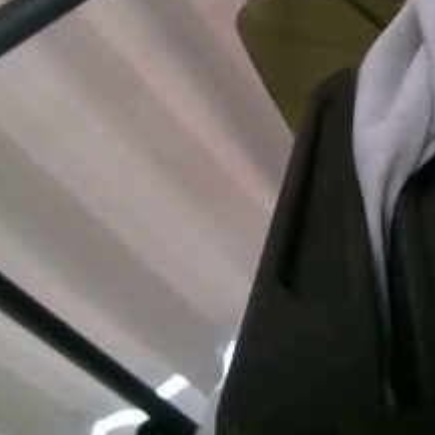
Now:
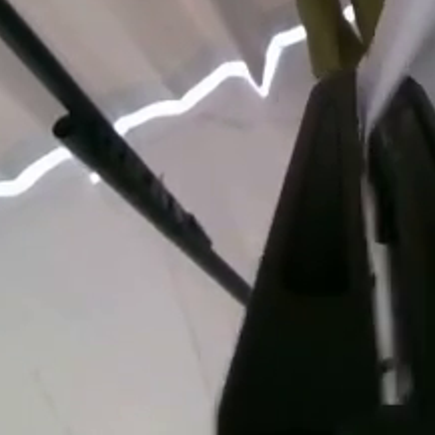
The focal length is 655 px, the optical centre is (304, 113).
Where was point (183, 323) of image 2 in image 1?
out of view
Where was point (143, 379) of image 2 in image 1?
out of view
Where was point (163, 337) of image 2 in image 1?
out of view
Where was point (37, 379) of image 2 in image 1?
out of view
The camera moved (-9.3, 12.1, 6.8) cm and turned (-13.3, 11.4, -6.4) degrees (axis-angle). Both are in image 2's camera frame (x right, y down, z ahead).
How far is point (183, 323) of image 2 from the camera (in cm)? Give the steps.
Same point in image 1: out of view, so can't triangulate
Depth by eye ≈ 121.2 cm
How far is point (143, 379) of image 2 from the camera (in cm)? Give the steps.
Same point in image 1: out of view, so can't triangulate
Depth by eye ≈ 117.2 cm
